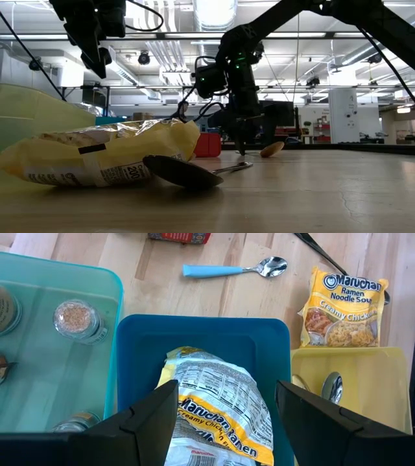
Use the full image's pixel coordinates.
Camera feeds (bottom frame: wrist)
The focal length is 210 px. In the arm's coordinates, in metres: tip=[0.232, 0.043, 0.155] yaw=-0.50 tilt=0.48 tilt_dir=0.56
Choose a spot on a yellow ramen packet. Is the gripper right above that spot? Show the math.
Yellow ramen packet: at (220, 402)
Where the gripper would land: (199, 379)
Gap right in the picture ~ 0.017 m
Gap up in the picture ~ -0.019 m
Picture right, in the arm's axes = (cos(yaw), sin(yaw)) = (cos(-0.50), sin(-0.50)) = (0.878, -0.479)
Picture up, in the arm's axes = (-sin(yaw), cos(yaw)) = (0.479, 0.878)
Move = gap right * picture right + gap up * picture up = 0.017 * (0.878, -0.479) + (-0.019) * (0.479, 0.878) = (0.006, -0.025) m
New position = tip + move = (0.232, 0.043) + (0.006, -0.025) = (0.238, 0.018) m
Distance to move = sqrt(0.006**2 + (-0.025)**2) = 0.026 m
Lined up (within 0.02 m)? 0.026 >= 0.02, so no
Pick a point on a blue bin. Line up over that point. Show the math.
Blue bin: at (202, 330)
Where the gripper would land: (199, 379)
Gap right in the picture ~ 0.019 m
Gap up in the picture ~ 0.057 m
Picture right, in the arm's axes = (cos(yaw), sin(yaw)) = (cos(-0.50), sin(-0.50)) = (0.878, -0.479)
Picture up, in the arm's axes = (-sin(yaw), cos(yaw)) = (0.479, 0.878)
Move = gap right * picture right + gap up * picture up = 0.019 * (0.878, -0.479) + 0.057 * (0.479, 0.878) = (0.044, 0.041) m
New position = tip + move = (0.232, 0.043) + (0.044, 0.041) = (0.276, 0.084) m
Distance to move = sqrt(0.044**2 + 0.041**2) = 0.060 m
Lined up before moving (within 0.02 m)? 0.060 >= 0.02, so no
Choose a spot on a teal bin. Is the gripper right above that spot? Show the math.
Teal bin: at (39, 362)
Where the gripper would land: (199, 379)
Gap right in the picture ~ -0.166 m
Gap up in the picture ~ 0.015 m
Picture right, in the arm's axes = (cos(yaw), sin(yaw)) = (cos(-0.50), sin(-0.50)) = (0.878, -0.479)
Picture up, in the arm's axes = (-sin(yaw), cos(yaw)) = (0.479, 0.878)
Move = gap right * picture right + gap up * picture up = -0.166 * (0.878, -0.479) + 0.015 * (0.479, 0.878) = (-0.139, 0.093) m
New position = tip + move = (0.232, 0.043) + (-0.139, 0.093) = (0.093, 0.136) m
Distance to move = sqrt((-0.139)**2 + 0.093**2) = 0.167 m
Lined up (within 0.02 m)? 0.167 >= 0.02, so no
